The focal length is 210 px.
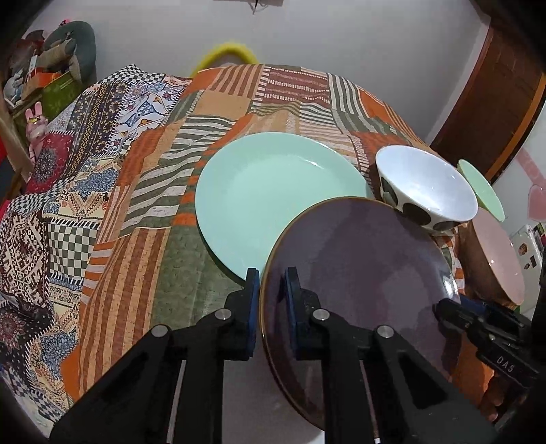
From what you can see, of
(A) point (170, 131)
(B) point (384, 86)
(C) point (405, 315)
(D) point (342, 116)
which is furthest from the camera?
(B) point (384, 86)

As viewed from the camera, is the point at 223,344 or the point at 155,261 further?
the point at 155,261

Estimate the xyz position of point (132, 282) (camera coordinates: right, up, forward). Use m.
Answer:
(-0.129, -0.057, 0.155)

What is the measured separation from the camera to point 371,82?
1233 millimetres

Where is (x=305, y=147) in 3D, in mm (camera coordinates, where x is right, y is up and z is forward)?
(37, 87, 237)

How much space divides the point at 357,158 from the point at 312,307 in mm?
230

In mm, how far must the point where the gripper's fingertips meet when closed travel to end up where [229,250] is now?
44

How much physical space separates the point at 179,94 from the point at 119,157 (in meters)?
0.264

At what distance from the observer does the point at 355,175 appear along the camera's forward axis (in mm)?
227

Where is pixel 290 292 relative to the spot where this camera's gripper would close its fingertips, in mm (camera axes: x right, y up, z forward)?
(8, 1, -35)

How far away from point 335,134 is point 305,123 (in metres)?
0.076

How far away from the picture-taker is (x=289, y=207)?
0.661 feet

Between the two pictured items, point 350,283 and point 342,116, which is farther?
point 342,116

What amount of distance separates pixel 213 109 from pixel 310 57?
112.7 centimetres

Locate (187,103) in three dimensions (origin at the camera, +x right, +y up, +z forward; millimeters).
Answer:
(-201, 273, 404)

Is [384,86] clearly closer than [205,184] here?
No

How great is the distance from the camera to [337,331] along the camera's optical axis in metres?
0.067

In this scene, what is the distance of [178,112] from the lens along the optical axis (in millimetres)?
391

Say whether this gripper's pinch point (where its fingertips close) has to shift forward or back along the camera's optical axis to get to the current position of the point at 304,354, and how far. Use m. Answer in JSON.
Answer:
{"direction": "back", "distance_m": 0.064}

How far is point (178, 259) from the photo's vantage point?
0.158m

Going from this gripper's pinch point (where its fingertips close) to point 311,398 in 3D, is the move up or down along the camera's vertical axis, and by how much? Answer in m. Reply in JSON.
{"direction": "down", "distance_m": 0.064}

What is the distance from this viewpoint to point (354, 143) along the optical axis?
275mm

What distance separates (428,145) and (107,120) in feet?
8.719

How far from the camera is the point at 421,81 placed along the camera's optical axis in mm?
1184

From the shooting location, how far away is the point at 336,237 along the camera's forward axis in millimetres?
150

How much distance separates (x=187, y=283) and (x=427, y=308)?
0.666ft

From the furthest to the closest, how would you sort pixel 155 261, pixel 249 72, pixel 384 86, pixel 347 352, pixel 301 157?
pixel 384 86
pixel 249 72
pixel 301 157
pixel 155 261
pixel 347 352
